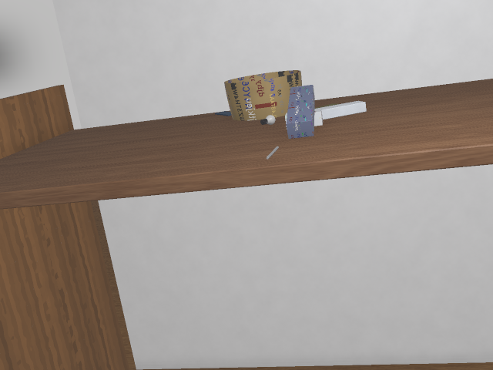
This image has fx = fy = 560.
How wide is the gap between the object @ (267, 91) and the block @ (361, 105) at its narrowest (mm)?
115 millimetres.

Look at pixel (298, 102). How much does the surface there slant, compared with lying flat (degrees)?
15 deg.

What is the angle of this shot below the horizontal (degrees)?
15 deg.

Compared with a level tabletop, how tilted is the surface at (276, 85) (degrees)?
88 deg.

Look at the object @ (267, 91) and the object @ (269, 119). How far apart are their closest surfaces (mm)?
78 millimetres.

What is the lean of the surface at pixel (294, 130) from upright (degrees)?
15 deg.

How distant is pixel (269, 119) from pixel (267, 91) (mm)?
109 millimetres.

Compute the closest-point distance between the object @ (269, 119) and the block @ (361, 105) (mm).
87 millimetres.

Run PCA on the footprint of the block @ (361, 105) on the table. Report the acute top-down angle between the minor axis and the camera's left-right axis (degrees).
79 deg.

